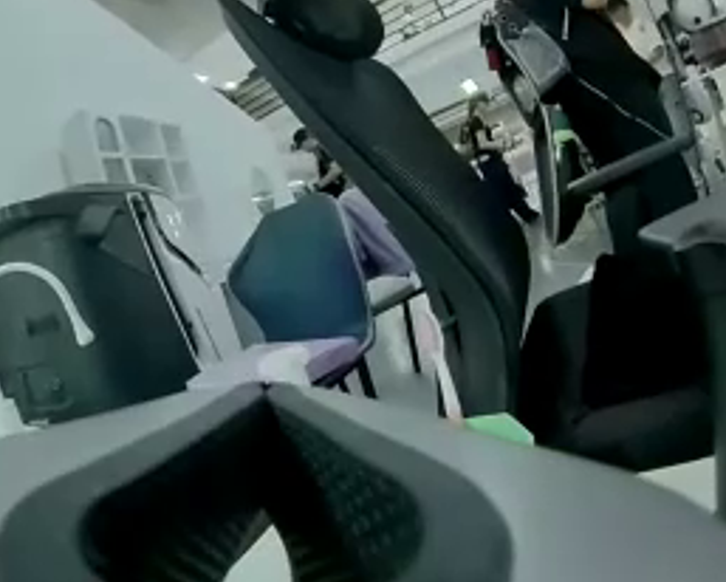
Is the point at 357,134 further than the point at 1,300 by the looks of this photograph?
No

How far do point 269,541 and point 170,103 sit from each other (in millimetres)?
3484

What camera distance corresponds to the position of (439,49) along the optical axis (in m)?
4.966

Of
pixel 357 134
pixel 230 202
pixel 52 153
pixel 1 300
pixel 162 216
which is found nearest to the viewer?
pixel 357 134

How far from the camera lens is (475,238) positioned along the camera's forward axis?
413 mm

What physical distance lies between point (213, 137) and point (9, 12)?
1930 mm

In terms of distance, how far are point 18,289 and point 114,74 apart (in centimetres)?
243.6

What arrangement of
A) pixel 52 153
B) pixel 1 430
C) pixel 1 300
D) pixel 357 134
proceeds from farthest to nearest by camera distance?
pixel 52 153 > pixel 1 300 > pixel 1 430 > pixel 357 134

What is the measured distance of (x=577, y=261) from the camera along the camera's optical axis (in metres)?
2.441

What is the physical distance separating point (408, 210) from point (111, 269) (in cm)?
93.3

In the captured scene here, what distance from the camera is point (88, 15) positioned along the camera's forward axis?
7.677 ft

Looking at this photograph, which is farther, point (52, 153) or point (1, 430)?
point (52, 153)

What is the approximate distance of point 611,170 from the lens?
27.40 inches

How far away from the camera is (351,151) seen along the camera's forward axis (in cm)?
37.5

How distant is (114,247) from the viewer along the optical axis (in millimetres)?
1024

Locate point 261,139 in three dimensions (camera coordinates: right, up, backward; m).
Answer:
(-1.057, 1.584, -4.218)

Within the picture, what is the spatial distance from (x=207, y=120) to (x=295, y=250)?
9.537 feet

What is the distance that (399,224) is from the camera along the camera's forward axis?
39.6 cm

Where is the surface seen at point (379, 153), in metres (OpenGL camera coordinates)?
(0.018, 0.124, -0.380)

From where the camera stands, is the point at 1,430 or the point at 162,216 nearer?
the point at 1,430

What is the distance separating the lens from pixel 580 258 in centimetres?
244.4

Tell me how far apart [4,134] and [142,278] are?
1.590 meters

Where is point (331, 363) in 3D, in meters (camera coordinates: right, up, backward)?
(-0.061, -0.147, -0.884)
